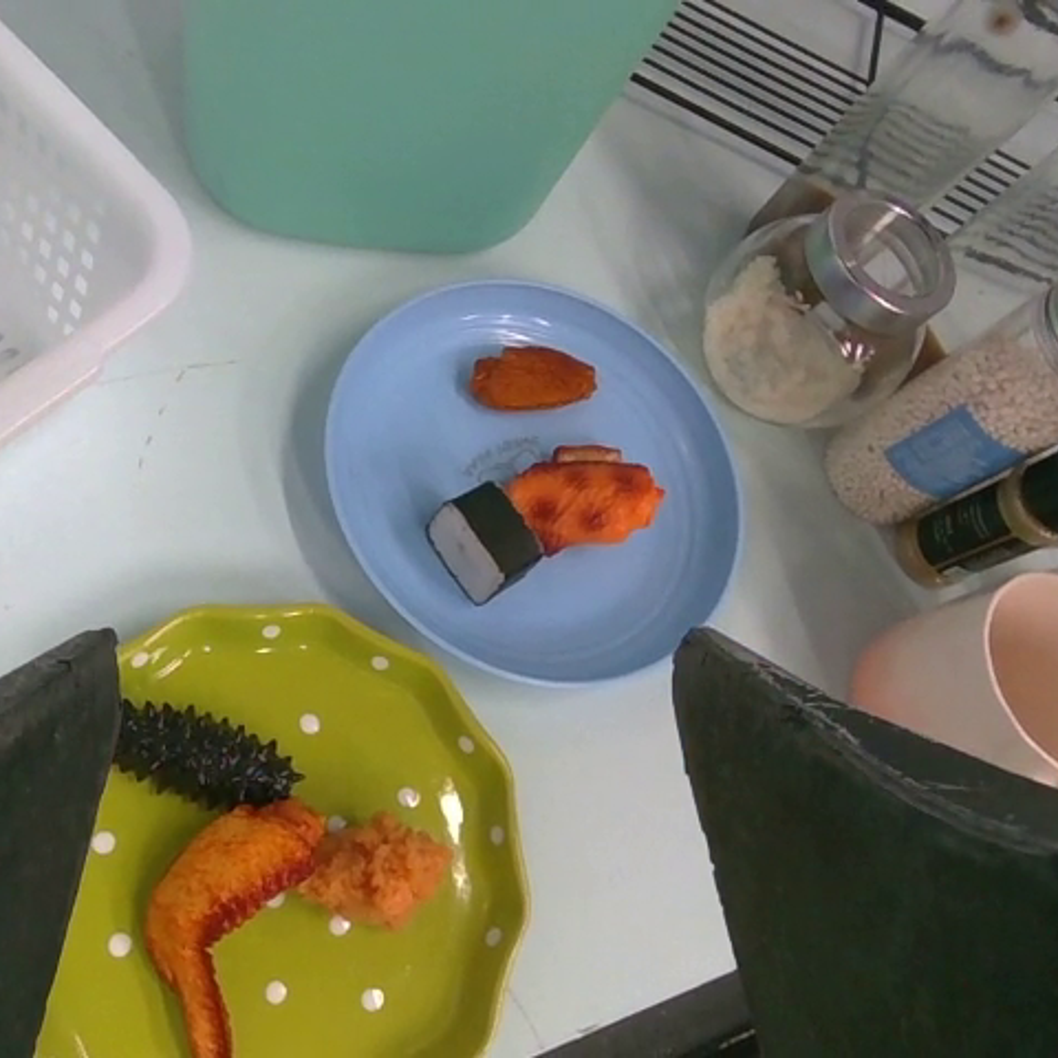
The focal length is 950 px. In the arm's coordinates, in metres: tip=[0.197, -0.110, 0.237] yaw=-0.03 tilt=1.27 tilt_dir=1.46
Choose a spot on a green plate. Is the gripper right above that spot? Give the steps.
Green plate: at (362, 990)
Spot straight below the gripper: (253, 800)
Gap right in the picture ≈ 0.045 m
Gap up in the picture ≈ -0.063 m
Picture right, in the arm's axes = (cos(yaw), sin(yaw)) = (cos(-0.03), sin(-0.03)) = (1.000, -0.030)
Picture up, in the arm's axes = (-sin(yaw), cos(yaw)) = (0.030, 1.000)
Move = gap right × picture right + gap up × picture up = 0.045 × (1.000, -0.030) + (-0.063) × (0.030, 1.000) = (0.043, -0.064) m
Goal = tip + move = (0.197, -0.110) + (0.043, -0.064) = (0.240, -0.174) m
Length of the move = √(0.043² + (-0.064)²) = 0.077 m
Lined up (within 0.02 m)? 0.077 ≥ 0.02, so no
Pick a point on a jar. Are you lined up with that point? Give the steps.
Jar: at (829, 287)
Spot straight below the gripper: (253, 800)
Gap right in the picture ≈ 0.234 m
Gap up in the picture ≈ 0.220 m
Picture right, in the arm's axes = (cos(yaw), sin(yaw)) = (cos(-0.03), sin(-0.03)) = (1.000, -0.030)
Picture up, in the arm's axes = (-sin(yaw), cos(yaw)) = (0.030, 1.000)
Move = gap right × picture right + gap up × picture up = 0.234 × (1.000, -0.030) + 0.220 × (0.030, 1.000) = (0.241, 0.213) m
Goal = tip + move = (0.197, -0.110) + (0.241, 0.213) = (0.438, 0.103) m
Length of the move = √(0.241² + 0.213²) = 0.322 m
Lined up (within 0.02 m)? 0.322 ≥ 0.02, so no
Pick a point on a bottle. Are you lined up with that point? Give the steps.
Bottle: at (999, 54)
Spot straight below the gripper: (253, 800)
Gap right in the picture ≈ 0.272 m
Gap up in the picture ≈ 0.289 m
Picture right, in the arm's axes = (cos(yaw), sin(yaw)) = (cos(-0.03), sin(-0.03)) = (1.000, -0.030)
Picture up, in the arm's axes = (-sin(yaw), cos(yaw)) = (0.030, 1.000)
Move = gap right × picture right + gap up × picture up = 0.272 × (1.000, -0.030) + 0.289 × (0.030, 1.000) = (0.281, 0.281) m
Goal = tip + move = (0.197, -0.110) + (0.281, 0.281) = (0.478, 0.171) m
Length of the move = √(0.281² + 0.281²) = 0.397 m
Lined up (within 0.02 m)? 0.397 ≥ 0.02, so no
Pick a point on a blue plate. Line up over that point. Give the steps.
Blue plate: at (602, 607)
Spot straight below the gripper: (253, 800)
Gap right in the picture ≈ 0.154 m
Gap up in the picture ≈ 0.092 m
Picture right, in the arm's axes = (cos(yaw), sin(yaw)) = (cos(-0.03), sin(-0.03)) = (1.000, -0.030)
Picture up, in the arm's axes = (-sin(yaw), cos(yaw)) = (0.030, 1.000)
Move = gap right × picture right + gap up × picture up = 0.154 × (1.000, -0.030) + 0.092 × (0.030, 1.000) = (0.157, 0.087) m
Goal = tip + move = (0.197, -0.110) + (0.157, 0.087) = (0.354, -0.023) m
Length of the move = √(0.157² + 0.087²) = 0.179 m
Lined up to begin with (within 0.02 m)? 0.179 ≥ 0.02, so no
